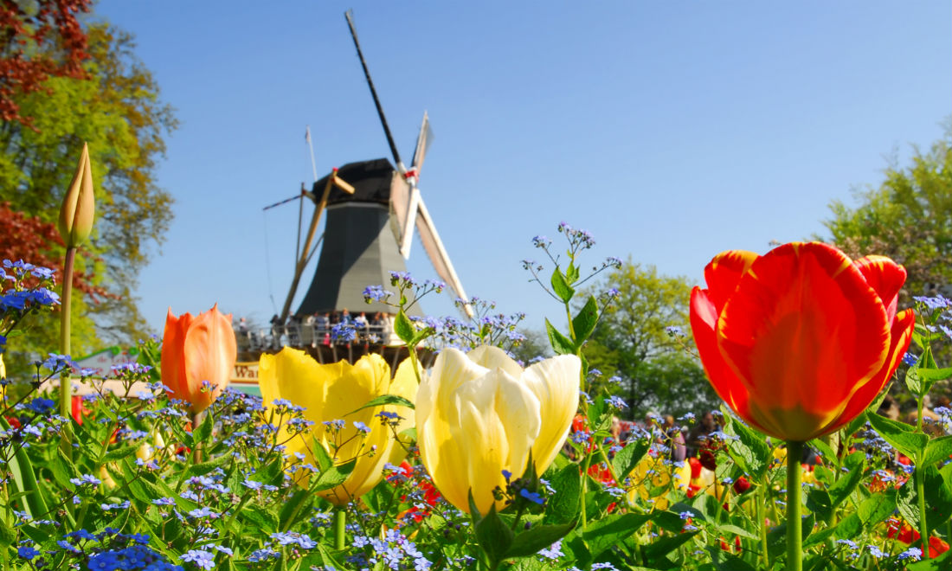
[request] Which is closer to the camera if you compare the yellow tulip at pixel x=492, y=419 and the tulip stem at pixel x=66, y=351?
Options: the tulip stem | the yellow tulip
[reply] the yellow tulip
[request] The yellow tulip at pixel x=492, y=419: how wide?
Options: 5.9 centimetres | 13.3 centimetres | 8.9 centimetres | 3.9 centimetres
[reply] 5.9 centimetres
